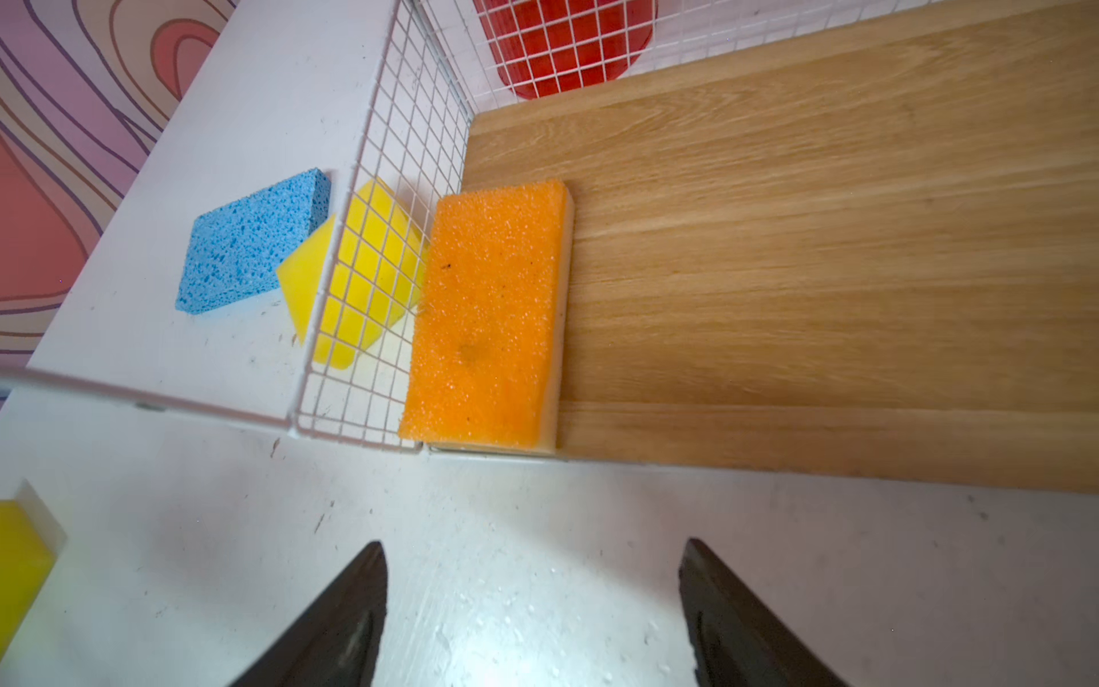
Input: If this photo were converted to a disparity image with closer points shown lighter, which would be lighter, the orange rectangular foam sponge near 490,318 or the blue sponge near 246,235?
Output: The orange rectangular foam sponge
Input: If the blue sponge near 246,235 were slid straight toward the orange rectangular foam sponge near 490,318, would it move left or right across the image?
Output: Right
